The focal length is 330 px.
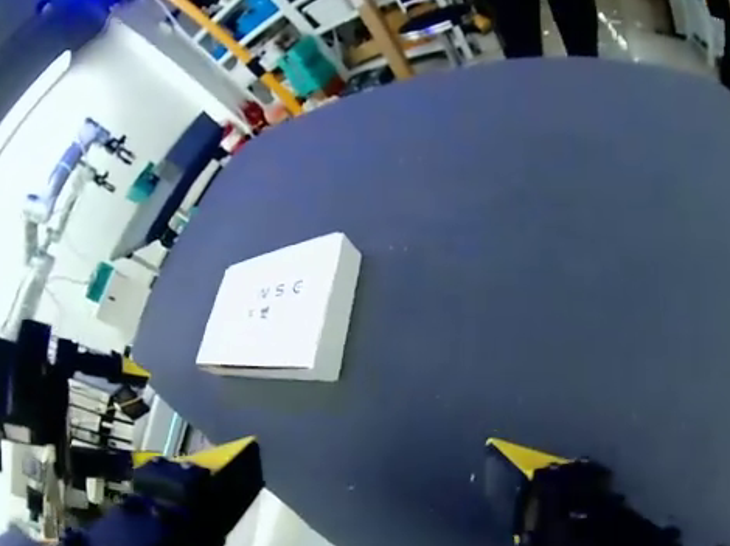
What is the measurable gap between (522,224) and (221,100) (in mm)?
3754

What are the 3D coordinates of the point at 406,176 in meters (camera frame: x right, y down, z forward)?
(0.051, -0.124, 0.399)

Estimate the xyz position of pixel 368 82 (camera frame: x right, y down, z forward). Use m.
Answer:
(0.029, -1.570, 2.343)

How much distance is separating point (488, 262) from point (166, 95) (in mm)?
3828

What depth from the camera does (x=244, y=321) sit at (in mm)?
353

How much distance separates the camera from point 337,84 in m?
2.63

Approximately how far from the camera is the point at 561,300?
223mm

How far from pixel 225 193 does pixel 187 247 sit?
6.54 inches

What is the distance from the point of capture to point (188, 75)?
8.616 ft

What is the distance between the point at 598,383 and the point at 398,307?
18.8 cm

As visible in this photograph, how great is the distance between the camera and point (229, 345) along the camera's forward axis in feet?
1.15

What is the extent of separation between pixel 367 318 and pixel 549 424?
0.630 feet

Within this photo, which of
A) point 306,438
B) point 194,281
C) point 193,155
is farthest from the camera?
point 193,155

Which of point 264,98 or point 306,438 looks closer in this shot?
point 306,438

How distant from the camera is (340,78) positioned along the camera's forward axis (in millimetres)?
2654

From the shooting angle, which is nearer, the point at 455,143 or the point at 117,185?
the point at 455,143

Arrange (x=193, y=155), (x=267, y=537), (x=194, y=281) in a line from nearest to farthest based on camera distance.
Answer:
(x=194, y=281), (x=267, y=537), (x=193, y=155)

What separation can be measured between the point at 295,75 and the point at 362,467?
2.92 metres

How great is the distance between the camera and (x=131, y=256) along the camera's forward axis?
192.1 centimetres

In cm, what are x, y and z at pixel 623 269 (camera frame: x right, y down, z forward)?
(20.9, -1.2, 20.4)

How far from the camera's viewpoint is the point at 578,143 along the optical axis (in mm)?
286

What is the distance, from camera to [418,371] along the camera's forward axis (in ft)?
0.85

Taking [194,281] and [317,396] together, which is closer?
[317,396]
